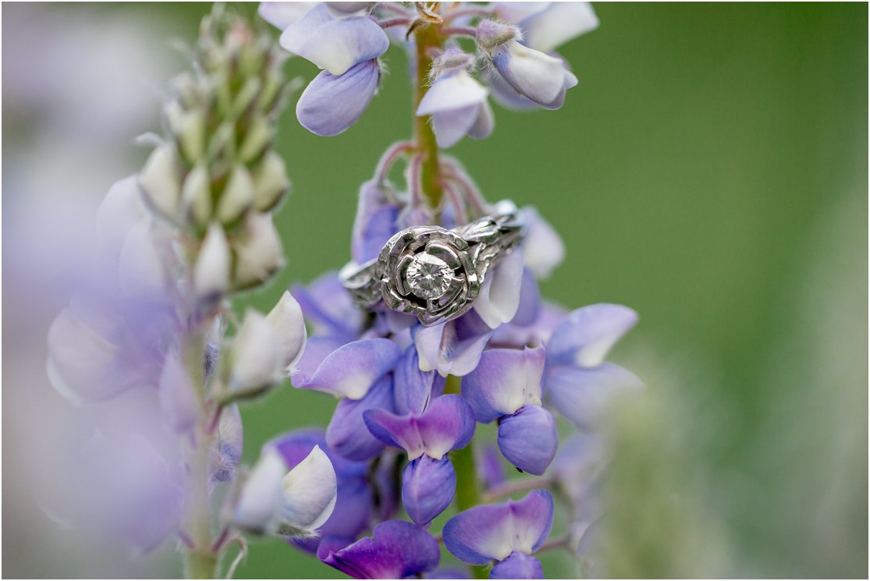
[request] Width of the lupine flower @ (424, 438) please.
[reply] 1 centimeter.
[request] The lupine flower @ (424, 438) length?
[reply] 2 centimeters.
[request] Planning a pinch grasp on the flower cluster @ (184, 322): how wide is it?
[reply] 2 centimeters.
